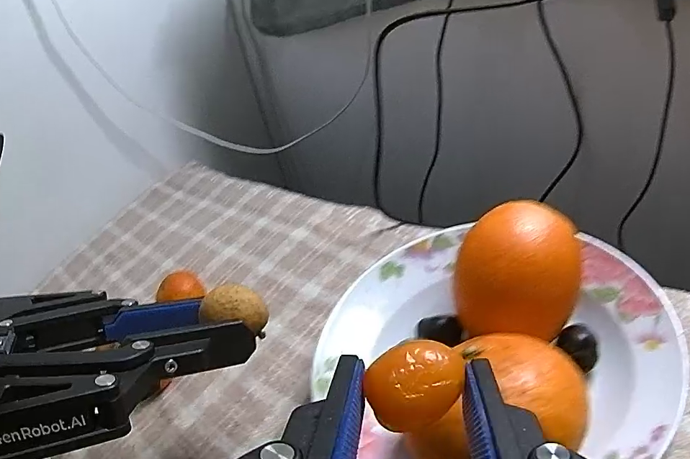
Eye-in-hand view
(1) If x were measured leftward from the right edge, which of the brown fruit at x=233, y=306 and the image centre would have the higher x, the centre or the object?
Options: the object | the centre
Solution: the object
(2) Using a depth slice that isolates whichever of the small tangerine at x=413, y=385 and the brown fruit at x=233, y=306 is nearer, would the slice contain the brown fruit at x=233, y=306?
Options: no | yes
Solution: no
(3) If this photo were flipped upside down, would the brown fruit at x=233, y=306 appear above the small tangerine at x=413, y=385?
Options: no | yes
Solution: no
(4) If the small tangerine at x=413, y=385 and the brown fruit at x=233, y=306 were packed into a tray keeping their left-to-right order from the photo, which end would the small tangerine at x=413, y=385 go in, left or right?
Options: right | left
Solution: right
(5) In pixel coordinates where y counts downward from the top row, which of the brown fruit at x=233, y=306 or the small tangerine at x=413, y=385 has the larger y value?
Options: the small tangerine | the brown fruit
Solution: the small tangerine
